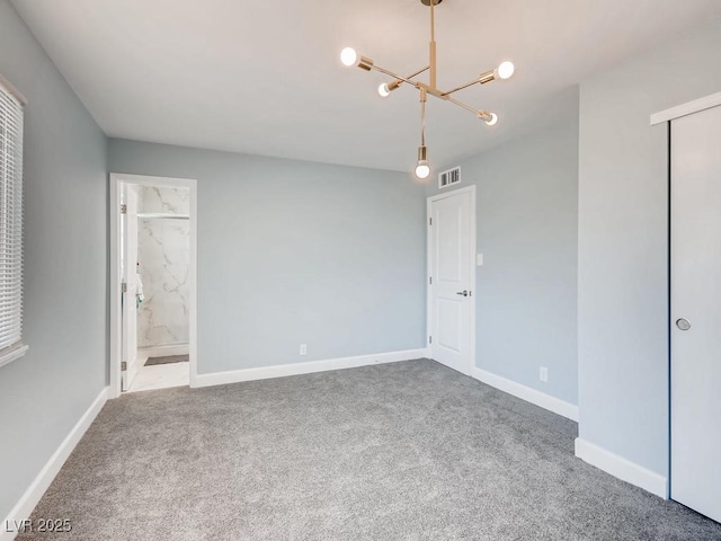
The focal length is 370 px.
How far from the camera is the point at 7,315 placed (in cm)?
162

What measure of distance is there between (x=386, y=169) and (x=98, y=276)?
3283mm

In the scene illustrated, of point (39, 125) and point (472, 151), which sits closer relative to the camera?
point (39, 125)

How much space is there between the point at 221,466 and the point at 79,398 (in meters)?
1.27

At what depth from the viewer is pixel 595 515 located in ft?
6.05

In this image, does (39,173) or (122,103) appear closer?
(39,173)

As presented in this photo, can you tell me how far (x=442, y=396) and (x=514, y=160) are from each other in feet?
7.74

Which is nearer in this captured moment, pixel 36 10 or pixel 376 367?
pixel 36 10

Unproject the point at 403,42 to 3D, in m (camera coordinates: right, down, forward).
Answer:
(0.23, -1.22, 1.95)

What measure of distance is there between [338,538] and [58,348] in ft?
6.59

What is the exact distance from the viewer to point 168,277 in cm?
533

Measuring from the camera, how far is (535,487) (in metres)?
2.07

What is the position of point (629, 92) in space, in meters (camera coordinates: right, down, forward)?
(1.55, -1.02, 2.11)

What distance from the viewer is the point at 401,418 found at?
300cm

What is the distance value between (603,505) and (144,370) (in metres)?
4.60

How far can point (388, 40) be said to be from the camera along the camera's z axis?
193 centimetres

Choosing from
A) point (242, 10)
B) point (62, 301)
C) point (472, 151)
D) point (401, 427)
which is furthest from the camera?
point (472, 151)

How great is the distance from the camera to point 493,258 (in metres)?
3.79

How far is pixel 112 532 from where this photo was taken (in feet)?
5.63

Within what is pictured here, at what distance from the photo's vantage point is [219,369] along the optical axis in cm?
388

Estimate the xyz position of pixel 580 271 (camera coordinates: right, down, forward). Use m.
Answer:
(1.44, 0.00, 2.39)

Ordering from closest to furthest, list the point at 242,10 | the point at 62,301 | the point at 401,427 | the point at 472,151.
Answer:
the point at 242,10 < the point at 62,301 < the point at 401,427 < the point at 472,151

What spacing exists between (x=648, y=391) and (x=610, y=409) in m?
0.27
